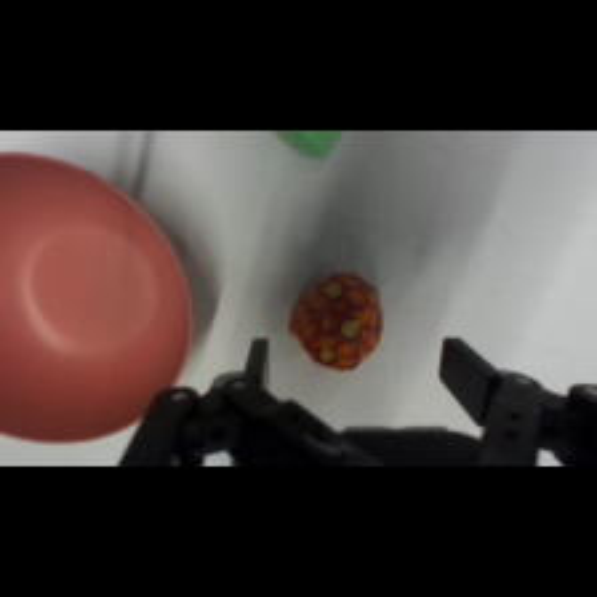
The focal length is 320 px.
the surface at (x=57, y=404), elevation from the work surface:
35 millimetres
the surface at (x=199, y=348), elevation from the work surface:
0 millimetres
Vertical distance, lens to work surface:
248 millimetres
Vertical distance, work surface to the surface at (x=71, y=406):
35 millimetres
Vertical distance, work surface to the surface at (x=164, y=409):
160 millimetres
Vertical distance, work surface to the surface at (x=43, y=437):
54 millimetres
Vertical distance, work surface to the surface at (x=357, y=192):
0 millimetres
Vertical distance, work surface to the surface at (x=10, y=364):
27 millimetres
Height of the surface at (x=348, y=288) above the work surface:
43 millimetres
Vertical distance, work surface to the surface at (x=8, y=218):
22 millimetres
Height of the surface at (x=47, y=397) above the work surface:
32 millimetres
